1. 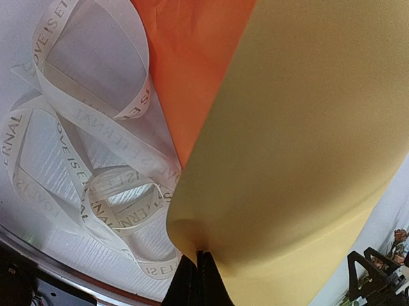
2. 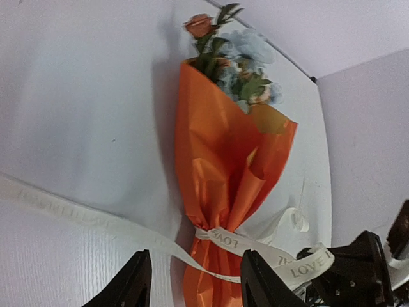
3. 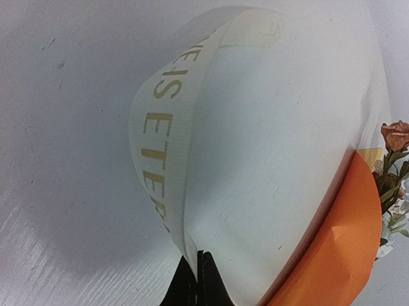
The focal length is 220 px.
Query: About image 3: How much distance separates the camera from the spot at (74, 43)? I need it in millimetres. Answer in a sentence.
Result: I'd say 71 mm.
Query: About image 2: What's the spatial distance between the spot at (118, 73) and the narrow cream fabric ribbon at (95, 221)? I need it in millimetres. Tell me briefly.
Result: 196 mm
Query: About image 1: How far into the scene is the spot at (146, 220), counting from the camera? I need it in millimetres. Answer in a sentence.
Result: The camera is 192 mm from the spot at (146, 220).
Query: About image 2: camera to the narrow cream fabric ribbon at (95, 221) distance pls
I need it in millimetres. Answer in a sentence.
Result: The depth is 226 mm.
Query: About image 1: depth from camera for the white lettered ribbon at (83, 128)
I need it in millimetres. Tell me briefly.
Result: Around 160 mm.
